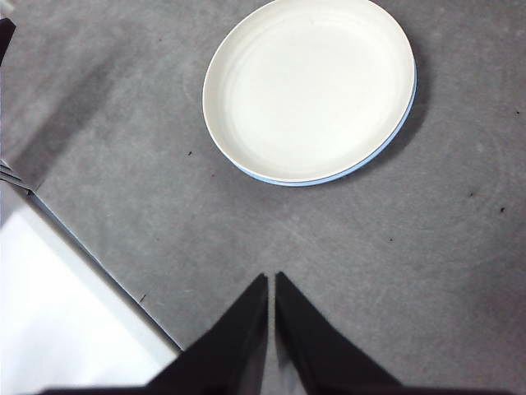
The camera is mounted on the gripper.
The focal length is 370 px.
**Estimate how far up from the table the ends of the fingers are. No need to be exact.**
0.20m

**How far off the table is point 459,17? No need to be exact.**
0.00m

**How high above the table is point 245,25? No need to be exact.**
0.03m

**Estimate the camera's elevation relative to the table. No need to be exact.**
0.32m

